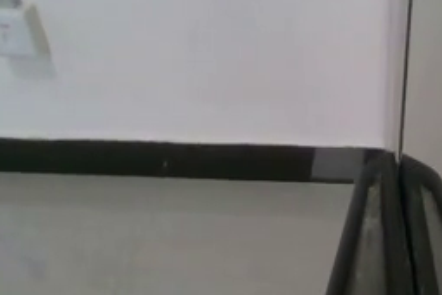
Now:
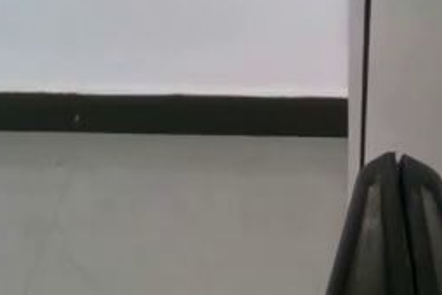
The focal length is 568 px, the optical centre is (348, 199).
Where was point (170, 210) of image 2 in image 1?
[238, 230]
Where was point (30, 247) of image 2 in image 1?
[126, 254]
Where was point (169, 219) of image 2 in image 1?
[237, 236]
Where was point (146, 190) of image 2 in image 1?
[219, 216]
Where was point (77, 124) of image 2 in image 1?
[165, 168]
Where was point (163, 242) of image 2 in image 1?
[233, 252]
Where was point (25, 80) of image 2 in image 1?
[132, 131]
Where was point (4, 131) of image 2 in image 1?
[106, 174]
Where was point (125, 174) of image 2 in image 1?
[202, 205]
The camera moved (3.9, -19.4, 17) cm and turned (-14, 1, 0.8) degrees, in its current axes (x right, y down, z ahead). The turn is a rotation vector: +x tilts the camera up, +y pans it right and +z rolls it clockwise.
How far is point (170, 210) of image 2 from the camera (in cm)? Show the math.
Same point in image 1: (238, 230)
Lens distortion: small
Without the rotation = (238, 230) rotated by (14, -1, -0.8) degrees = (225, 91)
Disparity in y = 91 − 210 = -119 px
Pixels from centre = 91 − 199 = -108 px
Depth = (focal length × move down − pixels from centre × move ahead) / disparity = (568 × (-19.4) − (-108) × 17) / (-119) = (-11019.2 − (-1836)) / (-119) = -9183.2 / (-119) = 77.2 cm
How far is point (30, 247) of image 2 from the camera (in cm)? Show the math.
Same point in image 1: (126, 254)
Lens distortion: small
Without the rotation = (126, 254) rotated by (14, -1, -0.8) degrees = (113, 118)
Disparity in y = 118 − 247 = -129 px
Pixels from centre = 118 − 199 = -81 px
Depth = (focal length × move down − pixels from centre × move ahead) / disparity = (568 × (-19.4) − (-81) × 17) / (-129) = (-11019.2 − (-1377)) / (-129) = -9642.2 / (-129) = 74.7 cm
